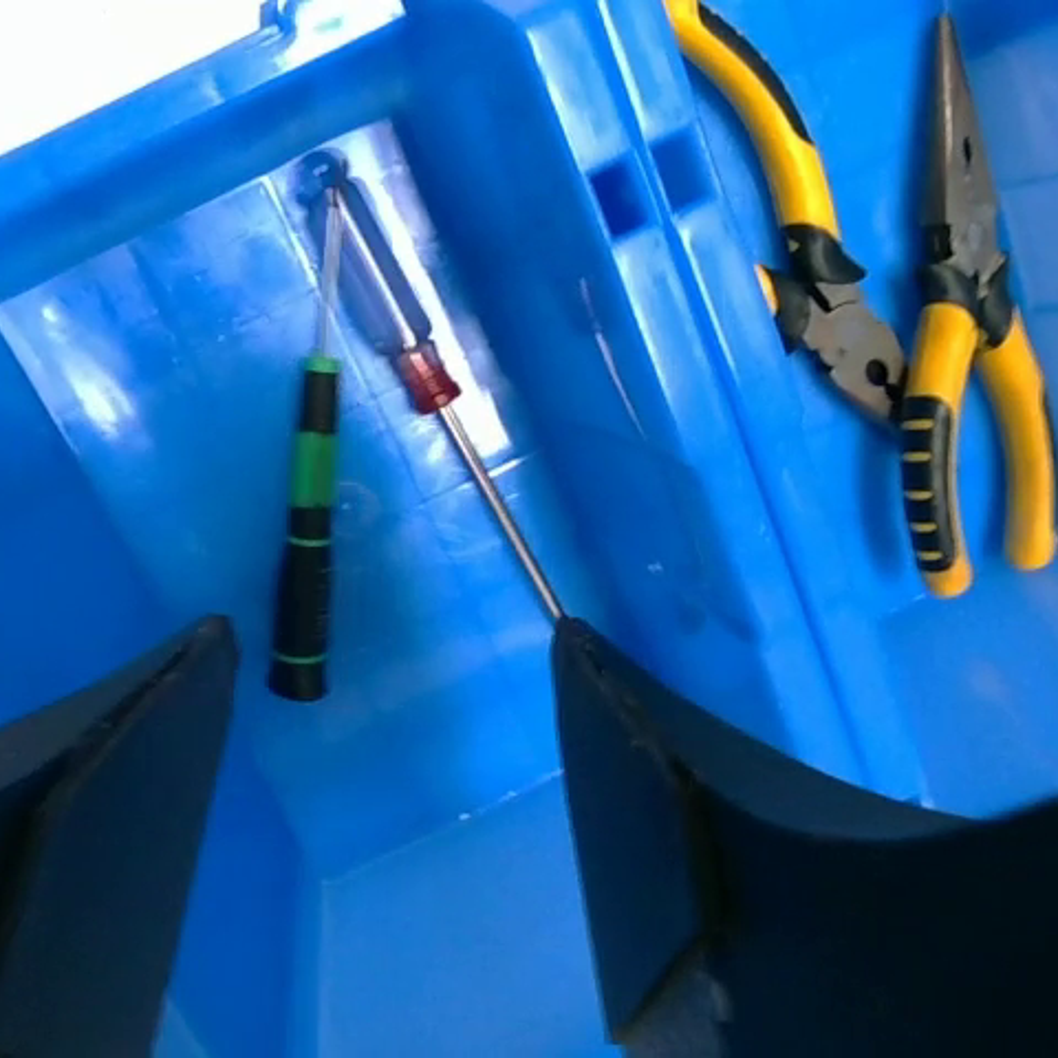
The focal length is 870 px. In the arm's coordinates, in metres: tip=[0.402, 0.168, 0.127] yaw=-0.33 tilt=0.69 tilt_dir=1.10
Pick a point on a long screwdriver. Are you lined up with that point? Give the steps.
Long screwdriver: at (424, 375)
Spot straight below the gripper: (362, 522)
Error right in the picture ≈ 0.017 m
Error up in the picture ≈ 0.043 m
Picture right, in the arm's axes = (cos(yaw), sin(yaw)) = (cos(-0.33), sin(-0.33)) = (0.946, -0.324)
Picture up, in the arm's axes = (-sin(yaw), cos(yaw)) = (0.324, 0.946)
Move = error right × picture right + error up × picture up = 0.017 × (0.946, -0.324) + 0.043 × (0.324, 0.946) = (0.030, 0.035) m
Target = tip + move = (0.402, 0.168) + (0.030, 0.035) = (0.432, 0.203) m
Length of the move = √(0.030² + 0.035²) = 0.046 m
Lined up (within 0.02 m)? 0.046 ≥ 0.02, so no
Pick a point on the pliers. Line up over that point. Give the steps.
Pliers: at (968, 320)
Spot straight below the gripper: (362, 522)
Error right in the picture ≈ 0.170 m
Error up in the picture ≈ 0.060 m
Picture right, in the arm's axes = (cos(yaw), sin(yaw)) = (cos(-0.33), sin(-0.33)) = (0.946, -0.324)
Picture up, in the arm's axes = (-sin(yaw), cos(yaw)) = (0.324, 0.946)
Move = error right × picture right + error up × picture up = 0.170 × (0.946, -0.324) + 0.060 × (0.324, 0.946) = (0.180, 0.002) m
Target = tip + move = (0.402, 0.168) + (0.180, 0.002) = (0.582, 0.170) m
Length of the move = √(0.180² + 0.002²) = 0.180 m
Lined up before the move (within 0.02 m)? 0.180 ≥ 0.02, so no
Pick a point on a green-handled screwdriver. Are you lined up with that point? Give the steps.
Green-handled screwdriver: at (303, 589)
Spot straight below the gripper: (362, 522)
Error right in the picture ≈ -0.018 m
Error up in the picture ≈ -0.017 m
Picture right, in the arm's axes = (cos(yaw), sin(yaw)) = (cos(-0.33), sin(-0.33)) = (0.946, -0.324)
Picture up, in the arm's axes = (-sin(yaw), cos(yaw)) = (0.324, 0.946)
Move = error right × picture right + error up × picture up = -0.018 × (0.946, -0.324) + (-0.017) × (0.324, 0.946) = (-0.023, -0.010) m
Target = tip + move = (0.402, 0.168) + (-0.023, -0.010) = (0.379, 0.158) m
Length of the move = √((-0.023)² + (-0.010)²) = 0.025 m
Lined up (within 0.02 m)? 0.025 ≥ 0.02, so no
